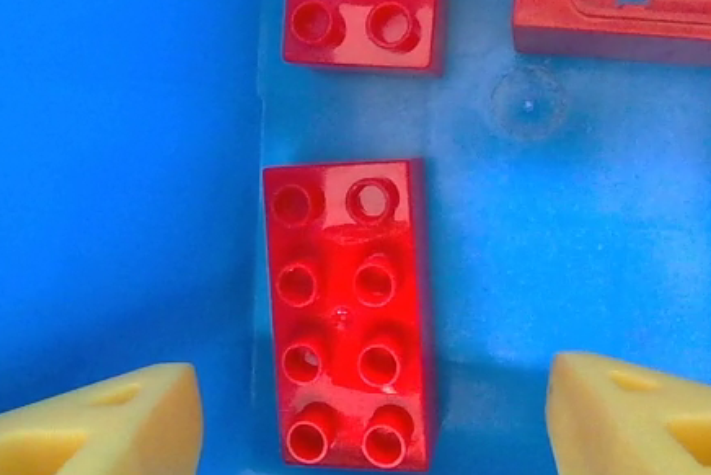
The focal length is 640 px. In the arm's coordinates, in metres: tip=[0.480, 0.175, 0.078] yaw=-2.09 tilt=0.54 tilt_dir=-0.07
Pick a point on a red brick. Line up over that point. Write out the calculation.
Red brick: pixel (344, 317)
Spot straight below the gripper: (419, 327)
Gap right in the picture: about -0.016 m
Gap up in the picture: about 0.001 m
Picture right, in the arm's axes = (cos(yaw), sin(yaw)) = (cos(-2.09), sin(-2.09)) = (-0.496, -0.868)
Picture up, in the arm's axes = (-sin(yaw), cos(yaw)) = (0.868, -0.496)
Move = gap right * picture right + gap up * picture up = -0.016 * (-0.496, -0.868) + 0.001 * (0.868, -0.496) = (0.009, 0.013) m
New position = tip + move = (0.480, 0.175) + (0.009, 0.013) = (0.489, 0.188) m
Length of the move = sqrt(0.009^2 + 0.013^2) = 0.016 m
Already lined up (within 0.02 m)? 0.016 < 0.02, so yes
